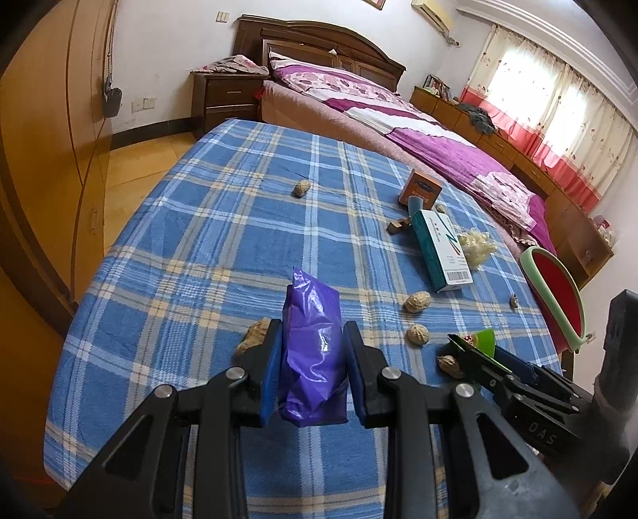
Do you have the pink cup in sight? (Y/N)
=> N.
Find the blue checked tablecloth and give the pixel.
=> (223, 224)
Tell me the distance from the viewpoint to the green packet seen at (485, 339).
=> 17.9 centimetres.
